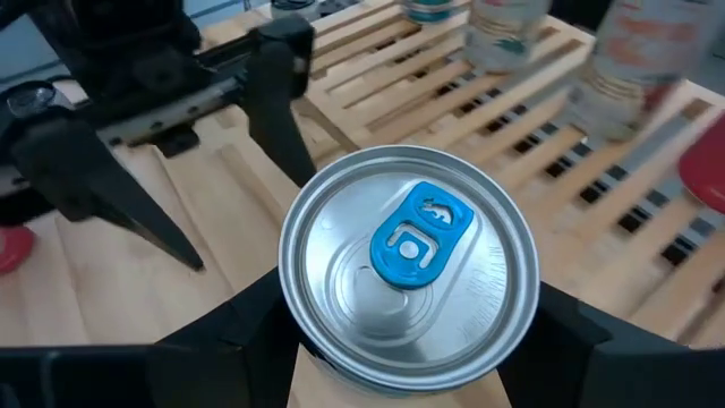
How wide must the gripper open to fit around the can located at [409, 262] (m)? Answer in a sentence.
I'd put it at 0.052 m.

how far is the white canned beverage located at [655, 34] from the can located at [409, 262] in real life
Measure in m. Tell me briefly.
About 0.219 m.

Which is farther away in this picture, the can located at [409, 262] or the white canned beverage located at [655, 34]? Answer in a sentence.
My answer is the white canned beverage.

